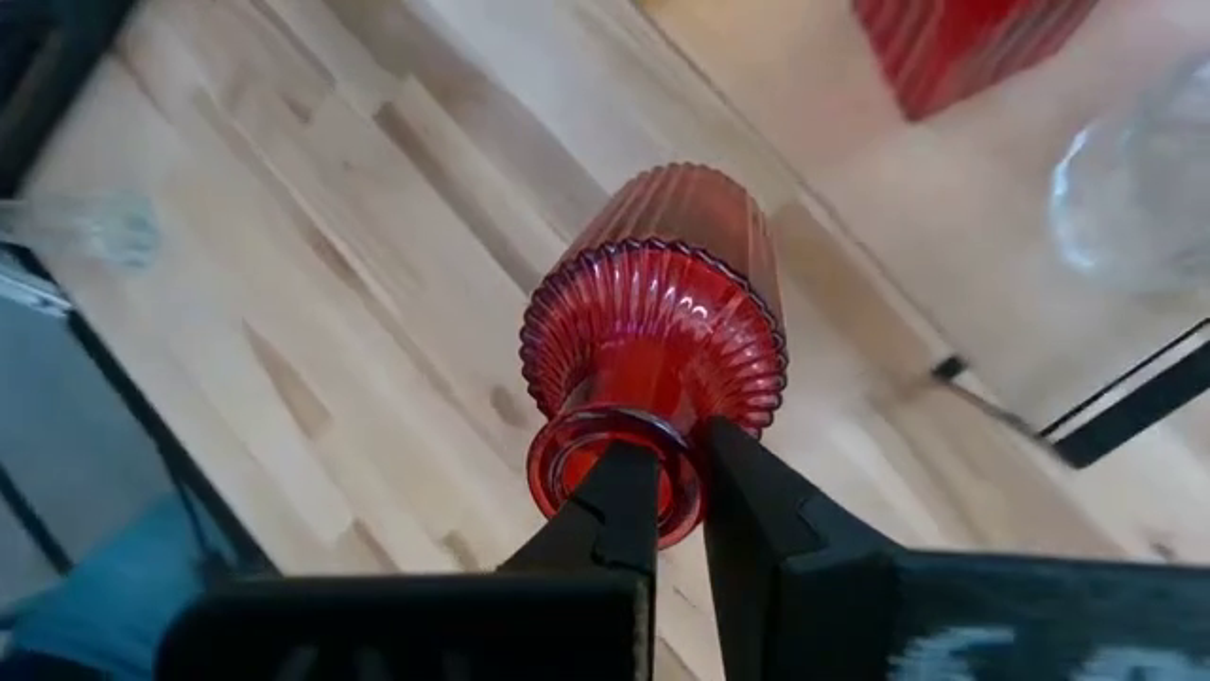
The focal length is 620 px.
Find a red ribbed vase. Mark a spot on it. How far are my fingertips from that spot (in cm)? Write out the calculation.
Where the fingertips would meet: pixel (675, 448), depth ≈ 10.9 cm
Red ribbed vase: pixel (653, 339), depth ≈ 12.3 cm
Ahead = object depth - fingertip depth = 12.3 - 10.9 = 1.4 cm
Right of the fingertips ≈ -0.3 cm
Down from the fingertips ≈ -1.9 cm
Total distance = √(ahead² + right² + down²) = √(1.4² + (-0.3)² + (-1.9)²) = 2.4 cm
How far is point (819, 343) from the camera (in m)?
0.377
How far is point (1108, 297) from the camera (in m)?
0.210
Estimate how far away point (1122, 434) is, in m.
0.210
